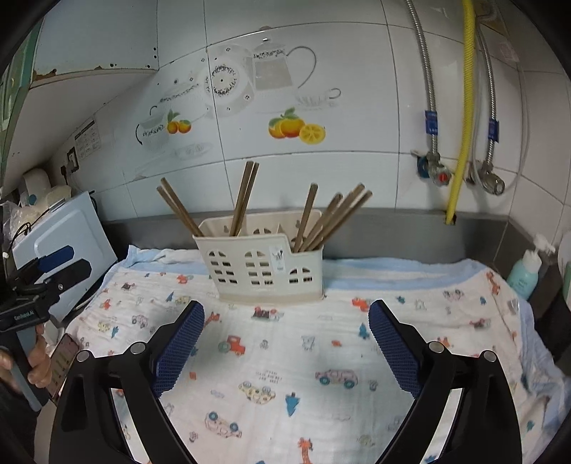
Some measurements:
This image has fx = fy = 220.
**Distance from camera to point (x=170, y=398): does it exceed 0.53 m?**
no

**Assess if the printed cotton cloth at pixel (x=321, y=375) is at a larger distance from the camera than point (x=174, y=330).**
yes

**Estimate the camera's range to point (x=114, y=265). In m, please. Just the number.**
0.529

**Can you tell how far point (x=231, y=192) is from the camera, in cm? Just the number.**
44.0

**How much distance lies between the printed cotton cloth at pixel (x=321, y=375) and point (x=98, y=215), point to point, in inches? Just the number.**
33.0

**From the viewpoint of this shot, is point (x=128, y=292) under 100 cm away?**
yes

